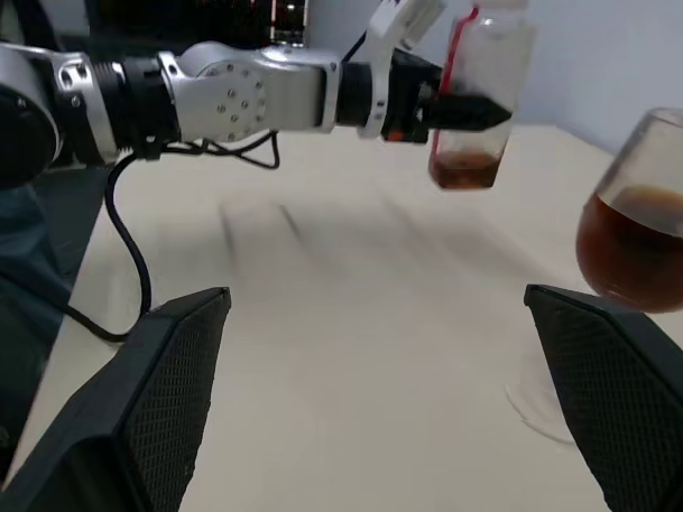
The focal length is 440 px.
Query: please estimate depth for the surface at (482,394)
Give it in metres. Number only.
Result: 0.272
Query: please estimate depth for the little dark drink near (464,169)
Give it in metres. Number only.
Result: 0.378
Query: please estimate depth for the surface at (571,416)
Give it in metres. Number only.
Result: 0.085
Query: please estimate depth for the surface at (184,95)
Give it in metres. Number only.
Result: 0.288
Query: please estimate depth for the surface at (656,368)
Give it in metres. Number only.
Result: 0.066
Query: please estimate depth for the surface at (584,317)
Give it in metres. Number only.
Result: 0.082
